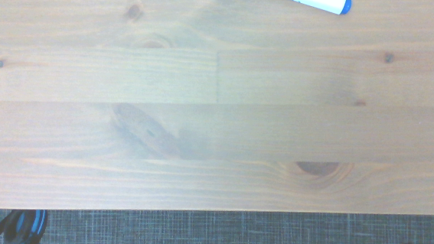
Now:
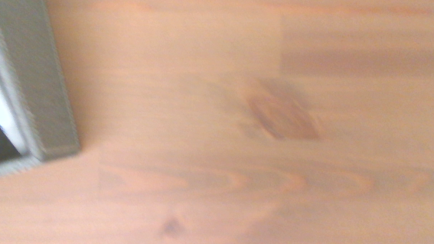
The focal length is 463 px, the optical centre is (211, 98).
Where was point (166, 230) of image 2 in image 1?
[129, 14]
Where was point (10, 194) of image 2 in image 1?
out of view
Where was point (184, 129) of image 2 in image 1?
out of view
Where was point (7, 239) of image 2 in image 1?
[1, 18]
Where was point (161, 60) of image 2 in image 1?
out of view
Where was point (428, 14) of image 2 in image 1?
out of view
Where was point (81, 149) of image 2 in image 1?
out of view
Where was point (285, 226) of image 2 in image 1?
[225, 11]
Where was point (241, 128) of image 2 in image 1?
out of view
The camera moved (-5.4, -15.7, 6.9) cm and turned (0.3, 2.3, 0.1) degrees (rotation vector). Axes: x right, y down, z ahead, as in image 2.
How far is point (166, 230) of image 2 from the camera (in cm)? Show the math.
Match in image 1: (129, 14)
Lens distortion: small
With the camera's turn undone = (129, 14) rotated by (-0.3, -2.3, -0.1) degrees = (110, 16)
Disparity in y = 16 - 230 = -214 px
Pixels from centre = 16 - 98 = -82 px
Depth = (focal length * move down - pixels from centre * move ahead) / disparity = (463 * (-15.7) - (-82) * 6.9) / (-214) = (-7269.1 - (-565.8)) / (-214) = -6703.3 / (-214) = 31.3 cm
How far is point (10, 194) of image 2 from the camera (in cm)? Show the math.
Match in image 1: out of view, so can't triangulate
Depth by eye ≈ 30.8 cm
